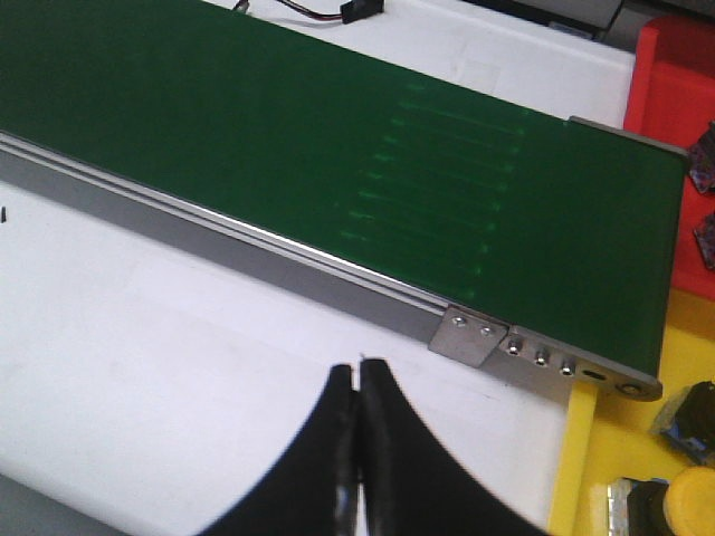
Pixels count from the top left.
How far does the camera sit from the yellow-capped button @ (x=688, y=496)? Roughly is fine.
246 mm

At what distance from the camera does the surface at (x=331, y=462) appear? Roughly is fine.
76 mm

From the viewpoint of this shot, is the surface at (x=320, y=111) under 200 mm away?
no

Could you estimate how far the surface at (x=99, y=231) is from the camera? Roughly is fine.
379 mm

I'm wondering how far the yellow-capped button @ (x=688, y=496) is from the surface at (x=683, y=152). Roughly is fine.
207 mm

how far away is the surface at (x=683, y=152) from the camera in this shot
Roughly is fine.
348 mm

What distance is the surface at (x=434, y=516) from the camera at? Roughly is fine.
63 mm

